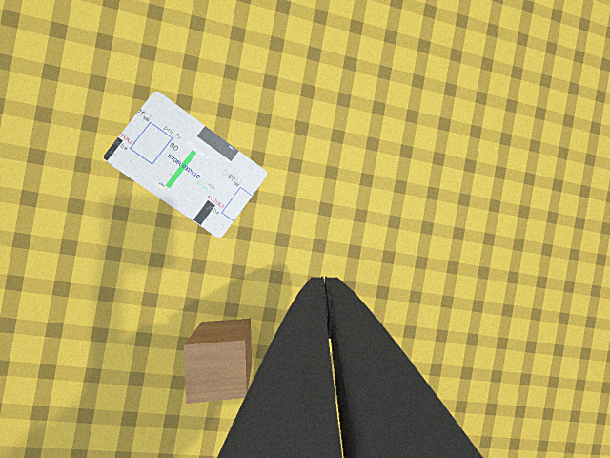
> For the card, what's the left/right correction for the gripper? Reply in plain English.
8.4 cm to the left, approximately.
> For the cube, what's the left/right correction for the gripper? Reply in plain English.
5.5 cm to the left, approximately.
> For the point at (126,231), what's the left/right correction for the gripper? Reply in plain English.
12.0 cm to the left, approximately.
> For the point at (81,126), what's the left/right correction for the gripper? Reply in plain English.
14.5 cm to the left, approximately.
> For the point at (205,226), what's the left/right correction for the gripper? Reply in plain English.
7.3 cm to the left, approximately.
> How far must you still advance to be level with the card? Reply in plain English.
6.4 cm from the fingertips.
